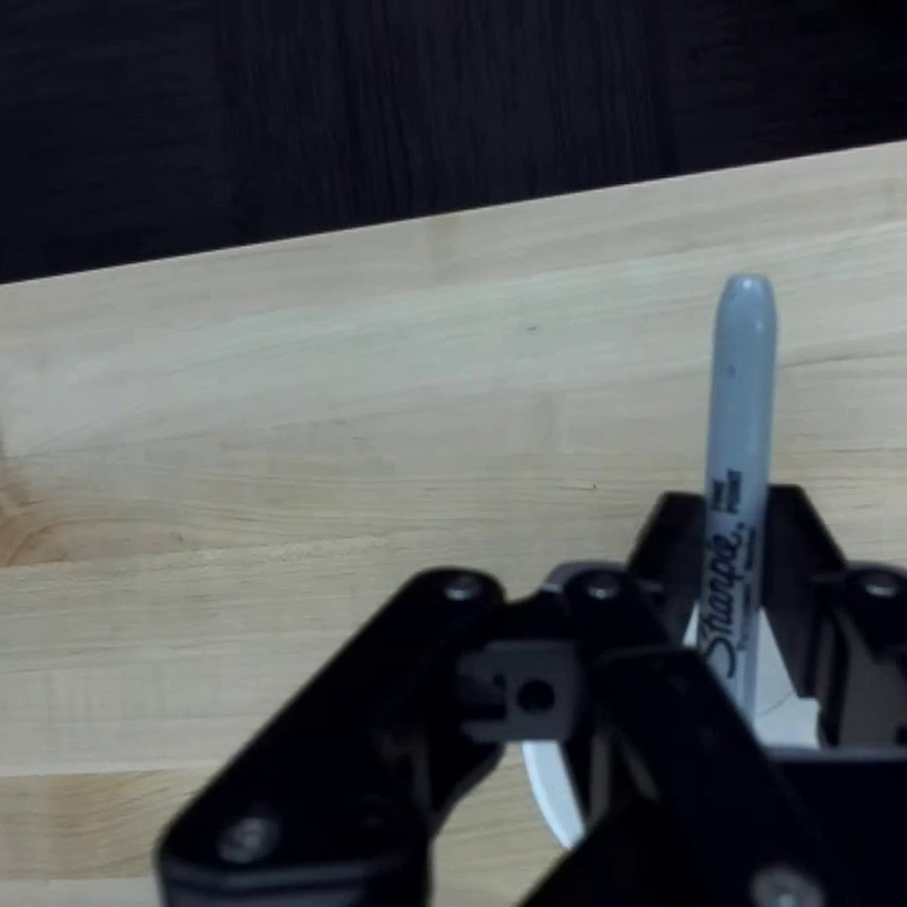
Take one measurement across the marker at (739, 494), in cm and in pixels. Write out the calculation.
Physical size ≈ 1.1 cm
Opposite edges: (704, 492), (766, 496)
Size in pixels = √((766 - 704)² + (496 - 492)²) = 62 px
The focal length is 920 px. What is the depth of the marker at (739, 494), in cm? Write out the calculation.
Distance from the camera = focal length · physical size / size in pixels = 920 · 1.1 / 62 = 16.3 cm
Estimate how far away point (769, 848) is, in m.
0.073
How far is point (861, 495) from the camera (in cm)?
30.7
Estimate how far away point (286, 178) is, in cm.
126.2
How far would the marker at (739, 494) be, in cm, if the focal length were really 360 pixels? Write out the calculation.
Distance from the camera = focal length · physical size / size in pixels = 360 · 1.1 / 62 = 6.4 cm
